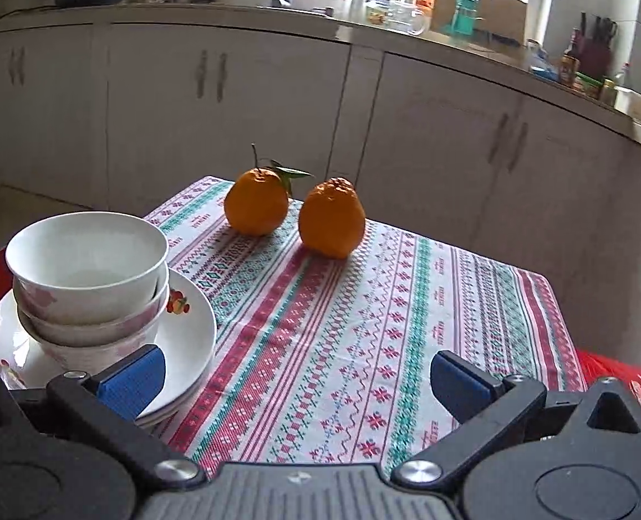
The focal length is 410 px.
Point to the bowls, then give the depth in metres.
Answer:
(86, 263), 0.262 metres

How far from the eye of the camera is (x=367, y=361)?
1.179 feet

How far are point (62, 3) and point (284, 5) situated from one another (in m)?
0.764

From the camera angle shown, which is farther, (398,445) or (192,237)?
(192,237)

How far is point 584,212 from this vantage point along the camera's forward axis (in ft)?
3.391

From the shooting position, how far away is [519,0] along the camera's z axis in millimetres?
1170

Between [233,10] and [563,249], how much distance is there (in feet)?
3.816

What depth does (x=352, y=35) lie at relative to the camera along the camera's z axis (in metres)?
0.919

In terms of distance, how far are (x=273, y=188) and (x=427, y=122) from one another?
2.283ft

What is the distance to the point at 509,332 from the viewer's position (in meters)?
0.436

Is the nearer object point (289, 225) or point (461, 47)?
point (289, 225)

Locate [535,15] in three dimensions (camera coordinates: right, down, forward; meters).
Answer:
(0.851, -0.942, 1.237)

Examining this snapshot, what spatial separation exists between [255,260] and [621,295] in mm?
948

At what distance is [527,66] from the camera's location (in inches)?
48.17

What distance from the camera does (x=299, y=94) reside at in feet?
3.423

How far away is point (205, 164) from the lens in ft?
3.908

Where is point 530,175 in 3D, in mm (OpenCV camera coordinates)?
(583, -230, 1024)

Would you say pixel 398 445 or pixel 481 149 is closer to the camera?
pixel 398 445
